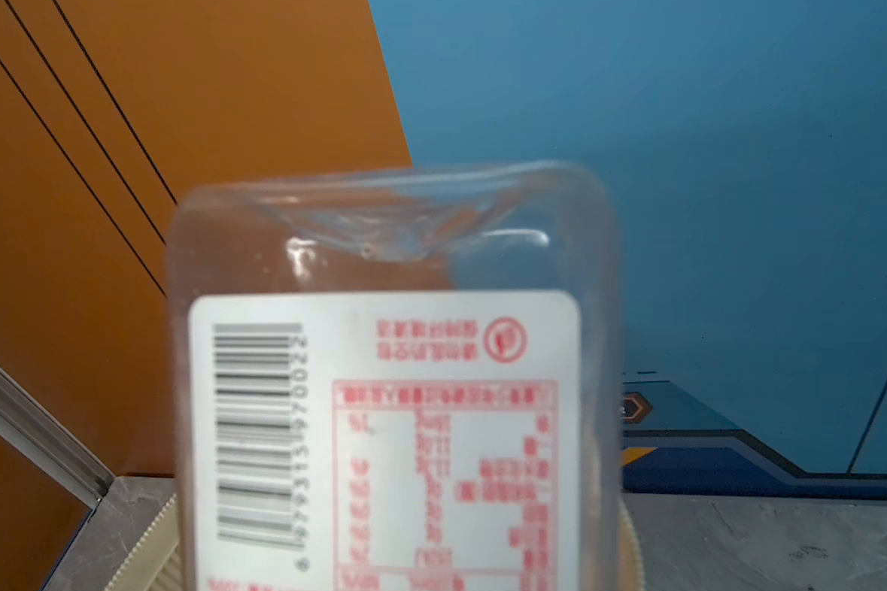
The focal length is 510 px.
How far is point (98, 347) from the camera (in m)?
0.575
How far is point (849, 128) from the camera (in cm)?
28.2
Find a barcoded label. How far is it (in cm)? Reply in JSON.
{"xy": [259, 354], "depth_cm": 6.5}
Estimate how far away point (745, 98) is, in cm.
28.3
